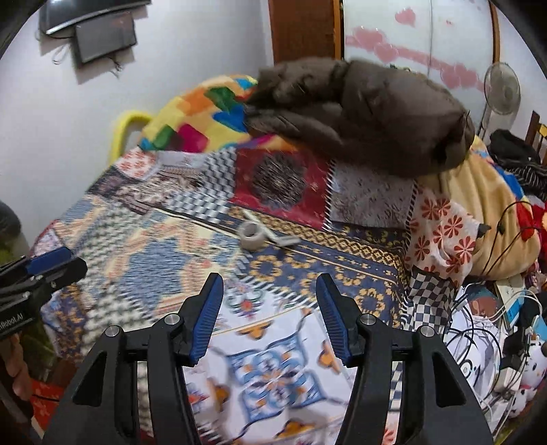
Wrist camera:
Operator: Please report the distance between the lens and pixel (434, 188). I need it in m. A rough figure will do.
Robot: Approximately 0.29 m.
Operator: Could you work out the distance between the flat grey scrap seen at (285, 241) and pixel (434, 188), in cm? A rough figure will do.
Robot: Just about 29 cm.
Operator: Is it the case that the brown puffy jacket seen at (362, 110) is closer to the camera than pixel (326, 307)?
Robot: No.
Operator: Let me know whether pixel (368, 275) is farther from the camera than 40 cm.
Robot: No.
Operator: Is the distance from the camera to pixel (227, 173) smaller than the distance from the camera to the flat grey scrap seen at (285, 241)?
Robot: No.
